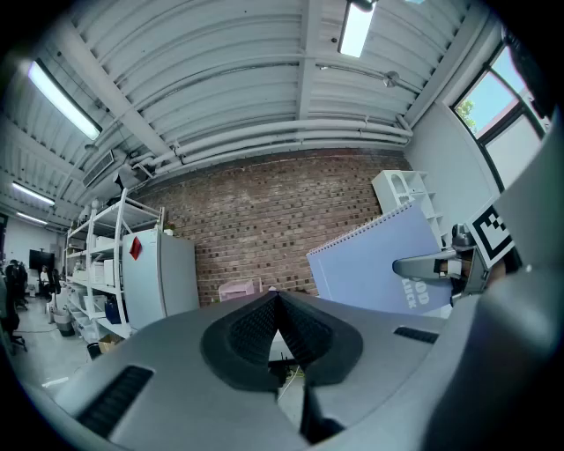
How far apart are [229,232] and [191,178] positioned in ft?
3.348

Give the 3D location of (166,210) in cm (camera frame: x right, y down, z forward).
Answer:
(-157.5, -19.7, 150.0)

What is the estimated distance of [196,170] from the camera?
1634mm

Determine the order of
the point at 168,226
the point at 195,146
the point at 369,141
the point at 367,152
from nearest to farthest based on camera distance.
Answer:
1. the point at 168,226
2. the point at 195,146
3. the point at 369,141
4. the point at 367,152

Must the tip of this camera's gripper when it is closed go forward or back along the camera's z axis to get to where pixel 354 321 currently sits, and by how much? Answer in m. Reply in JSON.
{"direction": "back", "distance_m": 0.053}

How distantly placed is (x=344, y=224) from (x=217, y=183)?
5.299 feet

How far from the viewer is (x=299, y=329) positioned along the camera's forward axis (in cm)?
7.8

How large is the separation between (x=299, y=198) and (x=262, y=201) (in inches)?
16.65

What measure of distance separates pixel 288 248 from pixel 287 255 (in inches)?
2.90

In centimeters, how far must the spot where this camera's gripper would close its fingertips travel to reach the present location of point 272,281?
129.5

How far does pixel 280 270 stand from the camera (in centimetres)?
131.8

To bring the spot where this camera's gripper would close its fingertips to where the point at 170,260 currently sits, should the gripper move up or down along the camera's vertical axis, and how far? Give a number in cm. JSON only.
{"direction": "down", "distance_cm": 24.3}

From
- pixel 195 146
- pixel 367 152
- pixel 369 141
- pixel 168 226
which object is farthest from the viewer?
pixel 367 152

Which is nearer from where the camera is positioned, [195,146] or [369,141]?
[195,146]

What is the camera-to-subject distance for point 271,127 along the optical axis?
122.6 cm

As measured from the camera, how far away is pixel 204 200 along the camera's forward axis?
1.516 m

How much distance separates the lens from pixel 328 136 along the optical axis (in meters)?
1.431

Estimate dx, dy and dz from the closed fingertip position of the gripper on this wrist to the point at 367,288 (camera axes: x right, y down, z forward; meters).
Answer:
(0.154, 0.066, 0.101)

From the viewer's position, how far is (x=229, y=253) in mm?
1365

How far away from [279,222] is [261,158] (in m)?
0.920

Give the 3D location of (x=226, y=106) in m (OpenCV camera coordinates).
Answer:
(-0.636, -1.391, 1.180)

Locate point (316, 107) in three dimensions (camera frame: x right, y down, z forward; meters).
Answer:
(0.470, -1.544, 1.368)

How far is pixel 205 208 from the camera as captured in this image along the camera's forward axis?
1.490 m

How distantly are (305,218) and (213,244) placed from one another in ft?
3.473

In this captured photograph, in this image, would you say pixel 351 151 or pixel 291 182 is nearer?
pixel 291 182

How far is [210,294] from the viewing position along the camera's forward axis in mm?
1260
